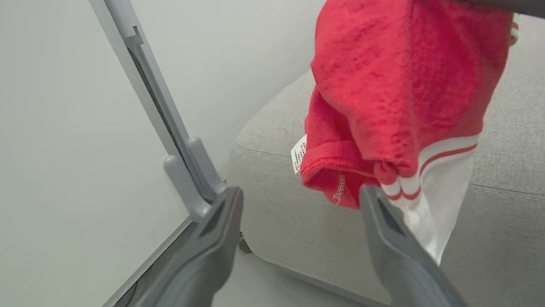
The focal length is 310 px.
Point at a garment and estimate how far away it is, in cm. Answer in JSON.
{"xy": [409, 61], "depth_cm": 15.3}
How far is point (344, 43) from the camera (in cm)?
16.5
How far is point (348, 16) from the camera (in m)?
0.167
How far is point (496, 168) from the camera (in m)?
0.299
